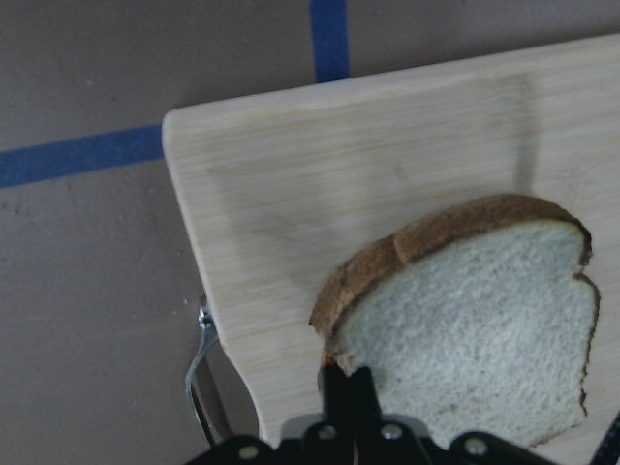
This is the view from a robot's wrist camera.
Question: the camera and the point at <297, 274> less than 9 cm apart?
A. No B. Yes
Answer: A.

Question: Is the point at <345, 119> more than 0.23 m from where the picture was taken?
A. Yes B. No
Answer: B.

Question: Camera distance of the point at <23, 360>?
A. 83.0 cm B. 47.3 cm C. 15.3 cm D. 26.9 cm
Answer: C.

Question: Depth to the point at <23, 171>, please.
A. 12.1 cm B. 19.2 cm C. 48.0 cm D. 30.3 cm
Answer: A.

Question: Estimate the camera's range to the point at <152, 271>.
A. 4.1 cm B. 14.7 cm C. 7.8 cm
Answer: B.

